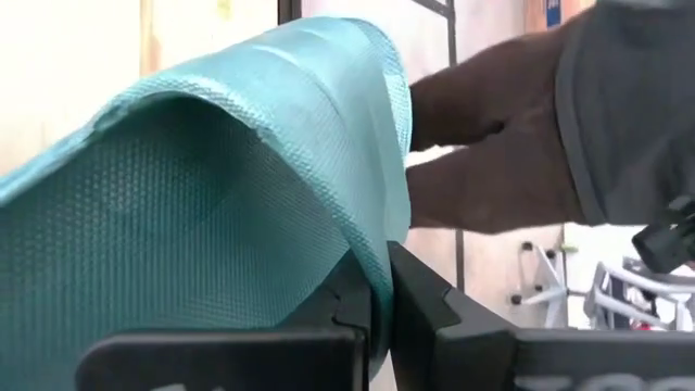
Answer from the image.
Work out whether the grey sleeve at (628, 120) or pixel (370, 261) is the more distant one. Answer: the grey sleeve at (628, 120)
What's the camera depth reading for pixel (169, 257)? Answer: 11.8 cm
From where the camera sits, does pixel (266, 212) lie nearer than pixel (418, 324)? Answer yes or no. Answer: no
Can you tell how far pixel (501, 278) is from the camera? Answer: 219.9 cm
